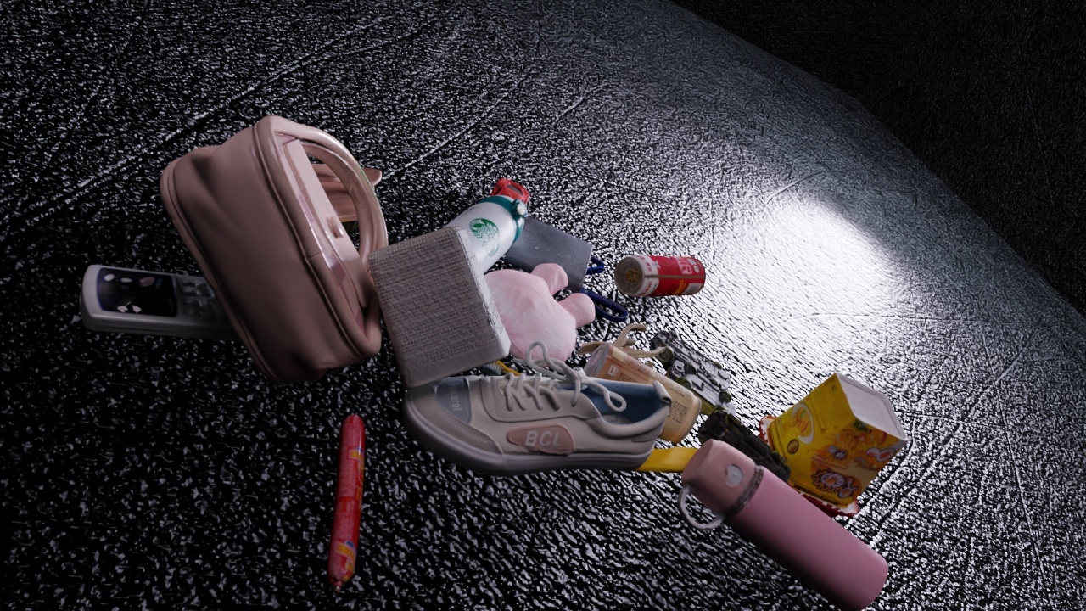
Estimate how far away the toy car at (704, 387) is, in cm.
87.2
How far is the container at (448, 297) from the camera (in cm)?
65.5
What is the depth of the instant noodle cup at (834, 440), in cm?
84.8
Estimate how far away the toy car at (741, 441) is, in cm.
82.2
